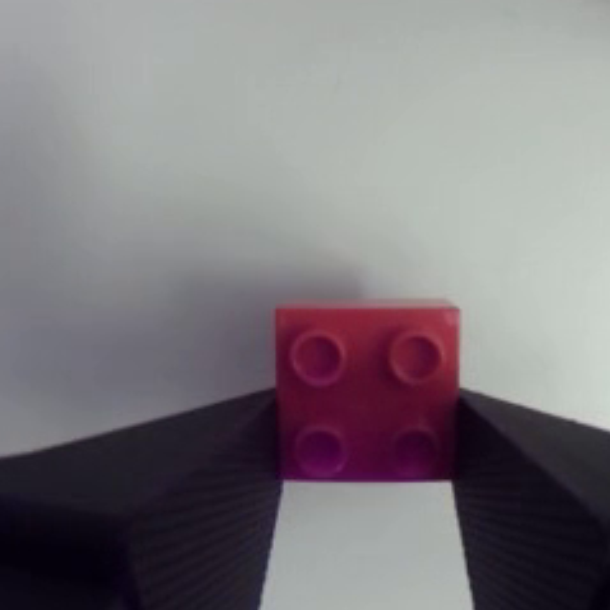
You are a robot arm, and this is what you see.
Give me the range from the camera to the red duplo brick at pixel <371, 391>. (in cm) 9.7 cm or so.
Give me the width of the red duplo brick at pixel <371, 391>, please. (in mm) My estimate is 31 mm.
